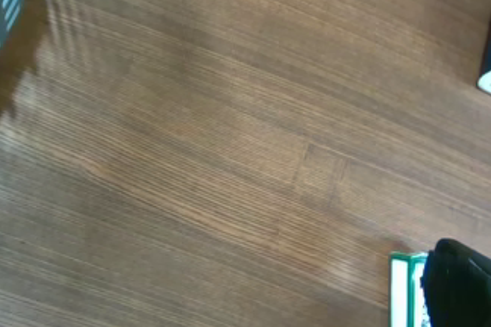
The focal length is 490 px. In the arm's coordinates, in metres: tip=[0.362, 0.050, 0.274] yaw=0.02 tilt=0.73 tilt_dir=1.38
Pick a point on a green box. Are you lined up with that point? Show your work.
Green box: pixel (405, 303)
Where the gripper would land if lowered vertically: (110, 231)
Offset right in the image ≈ 0.241 m
Offset up in the image ≈ -0.057 m
Image right, in the arm's axes = (cos(yaw), sin(yaw)) = (cos(0.02), sin(0.02)) = (1.000, 0.020)
Image up, in the arm's axes = (-sin(yaw), cos(yaw)) = (-0.020, 1.000)
Move = offset right * image right + offset up * image up = 0.241 * (1.000, 0.020) + (-0.057) * (-0.020, 1.000) = (0.242, -0.052) m
Target = tip + move = (0.362, 0.050) + (0.242, -0.052) = (0.604, -0.002) m
Distance to move = sqrt(0.242^2 + (-0.052)^2) = 0.248 m
Lined up (within 0.02 m)? 0.248 >= 0.02, so no
